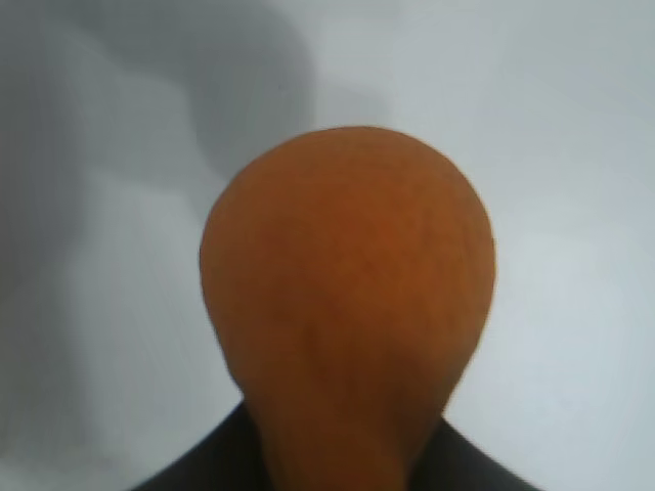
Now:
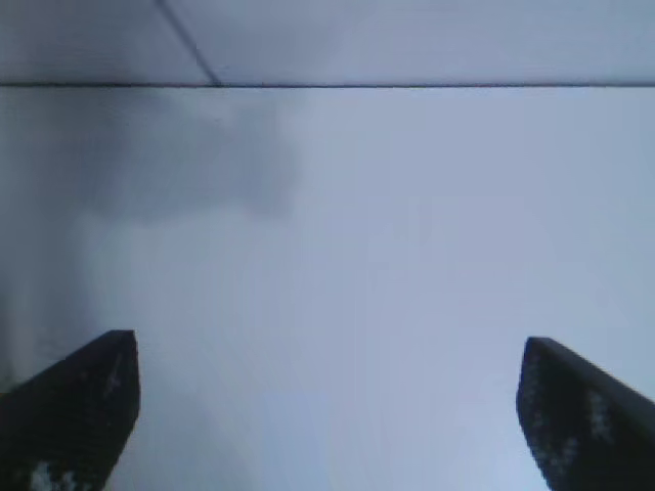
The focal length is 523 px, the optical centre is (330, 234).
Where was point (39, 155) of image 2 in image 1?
out of view
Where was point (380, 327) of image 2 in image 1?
[326, 41]
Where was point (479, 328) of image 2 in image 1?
[455, 34]
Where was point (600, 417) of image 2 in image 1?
on the gripper
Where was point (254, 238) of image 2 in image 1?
out of view
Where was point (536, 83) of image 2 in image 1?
out of view
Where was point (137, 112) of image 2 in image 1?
out of view
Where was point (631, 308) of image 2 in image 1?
out of view
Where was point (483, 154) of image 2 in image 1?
out of view
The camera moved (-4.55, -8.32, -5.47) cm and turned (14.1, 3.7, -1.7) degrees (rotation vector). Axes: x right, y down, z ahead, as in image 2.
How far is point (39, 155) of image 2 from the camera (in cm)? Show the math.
In image 1: out of view, so can't triangulate
Depth by eye ~ 33.0 cm
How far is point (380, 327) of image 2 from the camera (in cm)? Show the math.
In image 1: (326, 41)
Lens distortion: small
Corrected for the turn = (326, 41) rotated by (-14.1, -3.7, 1.7) degrees = (297, 177)
Shift in y = 177 - 327 = -150 px
Pixels from centre = 177 - 234 = -57 px
Depth = (focal length * move down - pixels from centre * move ahead) / shift = (523 * (-8.32) - (-57) * (-5.47)) / (-150) = (-4351.36 - 311.79) / (-150) = -4663.15 / (-150) = 31.1 cm
